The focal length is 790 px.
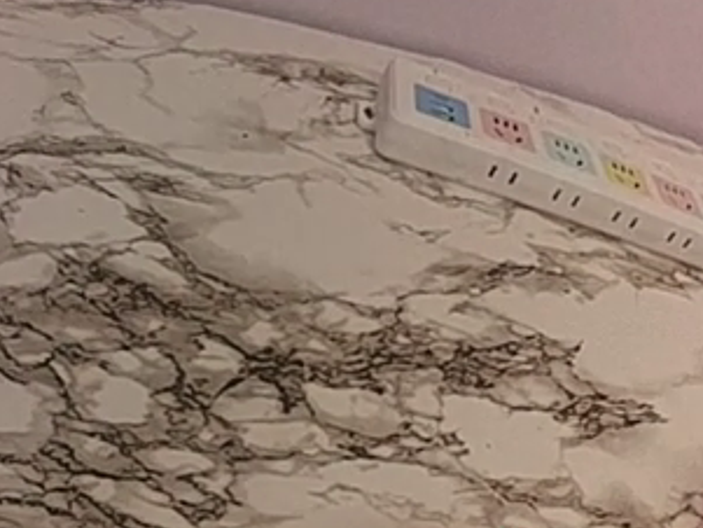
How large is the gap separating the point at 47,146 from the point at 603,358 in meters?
0.292

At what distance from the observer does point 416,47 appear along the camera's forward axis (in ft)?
1.907

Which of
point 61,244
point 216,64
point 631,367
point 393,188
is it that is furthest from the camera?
point 216,64

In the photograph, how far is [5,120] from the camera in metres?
0.361

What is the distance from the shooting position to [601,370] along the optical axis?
373 mm

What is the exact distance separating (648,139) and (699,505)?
368 mm

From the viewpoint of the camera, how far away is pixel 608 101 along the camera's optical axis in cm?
63.4

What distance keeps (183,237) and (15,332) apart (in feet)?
0.304

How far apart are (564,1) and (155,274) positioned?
1.321 ft

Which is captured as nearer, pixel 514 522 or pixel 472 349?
pixel 514 522

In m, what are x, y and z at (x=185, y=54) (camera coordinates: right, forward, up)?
(-0.100, 0.461, 0.127)

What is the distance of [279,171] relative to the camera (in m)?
0.401

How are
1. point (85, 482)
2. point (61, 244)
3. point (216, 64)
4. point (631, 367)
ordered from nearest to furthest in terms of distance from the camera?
point (85, 482) → point (61, 244) → point (631, 367) → point (216, 64)

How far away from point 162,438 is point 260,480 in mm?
37

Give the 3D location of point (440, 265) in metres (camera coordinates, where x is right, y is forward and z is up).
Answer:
(0.044, 0.389, 0.000)

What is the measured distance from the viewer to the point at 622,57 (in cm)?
60.7

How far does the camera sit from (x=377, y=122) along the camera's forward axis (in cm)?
44.6

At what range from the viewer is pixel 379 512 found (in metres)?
0.271

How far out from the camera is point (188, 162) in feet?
1.257

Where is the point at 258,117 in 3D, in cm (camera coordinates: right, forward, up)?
(-5.2, 43.2, 8.1)

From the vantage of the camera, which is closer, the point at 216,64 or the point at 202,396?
the point at 202,396

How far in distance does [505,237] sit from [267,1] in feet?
0.819

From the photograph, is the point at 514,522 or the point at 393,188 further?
the point at 393,188
